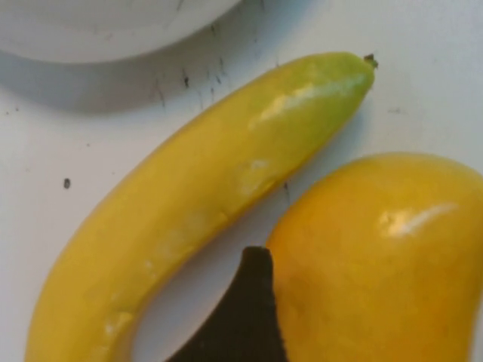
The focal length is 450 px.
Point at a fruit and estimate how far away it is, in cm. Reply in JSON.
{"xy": [238, 148], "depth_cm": 12.9}
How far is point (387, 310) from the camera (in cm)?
10.5
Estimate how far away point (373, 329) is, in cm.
10.5
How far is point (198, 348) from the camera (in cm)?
6.6
